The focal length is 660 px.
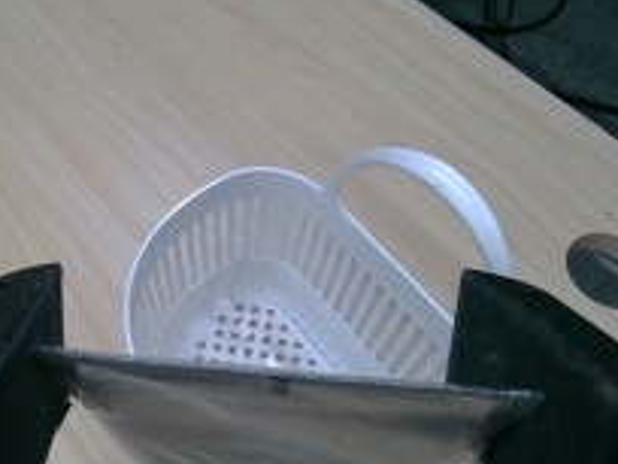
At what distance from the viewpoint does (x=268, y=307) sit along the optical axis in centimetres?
36.5

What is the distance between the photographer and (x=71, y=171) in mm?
401

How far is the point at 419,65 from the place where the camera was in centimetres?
48.4

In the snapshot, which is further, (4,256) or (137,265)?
(4,256)

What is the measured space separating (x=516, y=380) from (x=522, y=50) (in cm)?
155.4

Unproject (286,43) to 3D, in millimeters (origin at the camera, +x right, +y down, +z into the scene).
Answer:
(-18, -134, 480)

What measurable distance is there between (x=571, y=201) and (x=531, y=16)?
1.28 metres

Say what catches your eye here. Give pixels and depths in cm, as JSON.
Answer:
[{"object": "basket", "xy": [265, 274], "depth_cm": 35.9}]

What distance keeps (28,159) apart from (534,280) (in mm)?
315

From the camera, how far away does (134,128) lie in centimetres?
42.4

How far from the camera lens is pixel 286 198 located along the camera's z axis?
305 mm

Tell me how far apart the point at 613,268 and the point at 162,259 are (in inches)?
11.30

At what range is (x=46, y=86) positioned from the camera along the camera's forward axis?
43.4cm

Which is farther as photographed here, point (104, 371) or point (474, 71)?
point (474, 71)

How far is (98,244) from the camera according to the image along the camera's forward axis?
0.38 metres

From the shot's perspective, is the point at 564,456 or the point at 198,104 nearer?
the point at 564,456

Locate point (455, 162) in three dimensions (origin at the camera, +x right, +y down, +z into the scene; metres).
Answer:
(0.090, -0.044, 0.442)

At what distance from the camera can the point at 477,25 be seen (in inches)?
61.29
